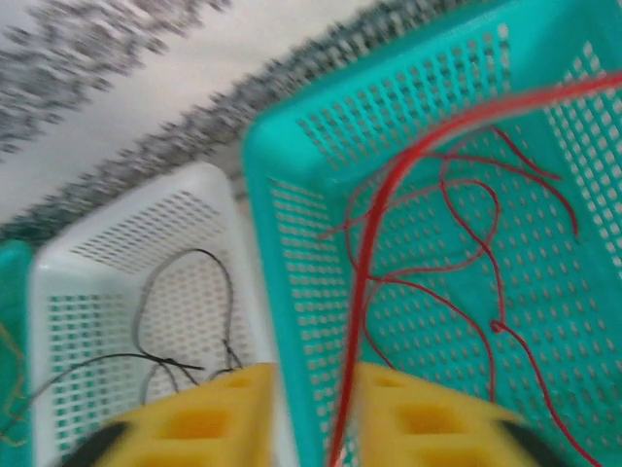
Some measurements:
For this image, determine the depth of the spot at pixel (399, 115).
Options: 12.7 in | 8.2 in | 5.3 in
12.7 in
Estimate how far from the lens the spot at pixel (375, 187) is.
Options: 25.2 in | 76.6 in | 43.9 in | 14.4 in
14.4 in
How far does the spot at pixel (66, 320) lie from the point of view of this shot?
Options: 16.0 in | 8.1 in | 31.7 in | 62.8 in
16.0 in
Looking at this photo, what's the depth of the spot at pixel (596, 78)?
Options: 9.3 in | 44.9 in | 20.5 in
9.3 in
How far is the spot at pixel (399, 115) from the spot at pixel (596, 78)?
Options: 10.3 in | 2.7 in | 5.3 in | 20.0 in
5.3 in
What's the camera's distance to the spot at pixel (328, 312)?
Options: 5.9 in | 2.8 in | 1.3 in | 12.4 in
12.4 in
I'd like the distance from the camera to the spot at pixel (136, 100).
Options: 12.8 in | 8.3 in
12.8 in
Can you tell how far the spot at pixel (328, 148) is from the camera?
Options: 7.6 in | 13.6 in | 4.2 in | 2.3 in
13.6 in
